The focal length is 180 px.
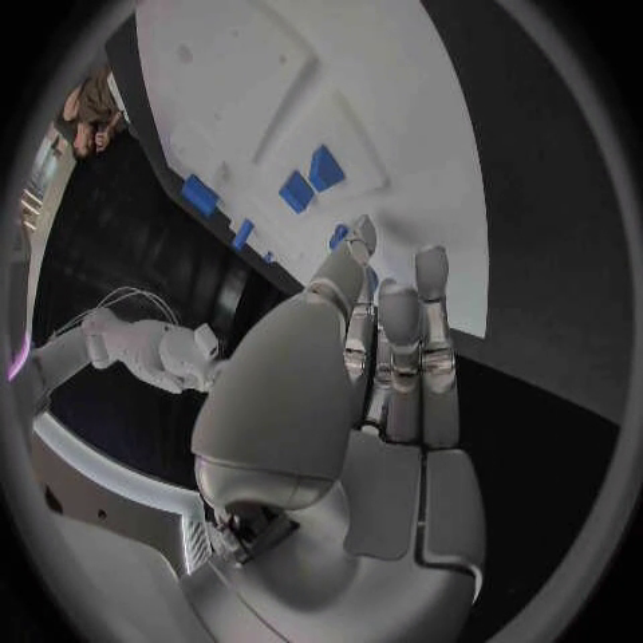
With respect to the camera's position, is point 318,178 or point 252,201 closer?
point 318,178

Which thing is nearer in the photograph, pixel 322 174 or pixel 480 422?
pixel 322 174

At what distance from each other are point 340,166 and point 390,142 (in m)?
0.03

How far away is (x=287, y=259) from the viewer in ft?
1.01

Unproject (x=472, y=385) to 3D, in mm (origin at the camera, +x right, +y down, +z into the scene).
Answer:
(388, 134, 376)

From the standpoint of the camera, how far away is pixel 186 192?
20.1cm

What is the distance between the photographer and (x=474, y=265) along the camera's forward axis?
0.322 ft

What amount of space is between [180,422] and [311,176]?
168.3 cm

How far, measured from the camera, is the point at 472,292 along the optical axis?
11.9 cm

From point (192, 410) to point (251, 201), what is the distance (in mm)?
1510

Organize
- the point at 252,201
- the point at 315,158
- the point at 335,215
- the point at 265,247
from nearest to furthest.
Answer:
the point at 315,158 → the point at 335,215 → the point at 252,201 → the point at 265,247

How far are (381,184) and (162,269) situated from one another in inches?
35.71

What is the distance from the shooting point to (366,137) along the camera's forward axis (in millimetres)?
74

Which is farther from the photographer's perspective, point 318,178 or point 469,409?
point 469,409

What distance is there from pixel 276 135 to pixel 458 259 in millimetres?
143

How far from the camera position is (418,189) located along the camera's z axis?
84 mm

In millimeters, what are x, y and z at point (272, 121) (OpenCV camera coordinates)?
(-32, -98, 82)

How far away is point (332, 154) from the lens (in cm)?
8.8

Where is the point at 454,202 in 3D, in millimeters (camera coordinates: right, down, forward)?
(70, -52, 76)

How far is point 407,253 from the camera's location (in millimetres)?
135

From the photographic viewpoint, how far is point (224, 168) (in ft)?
0.52

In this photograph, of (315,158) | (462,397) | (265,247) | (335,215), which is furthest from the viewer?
(462,397)

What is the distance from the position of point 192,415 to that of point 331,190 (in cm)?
163.0
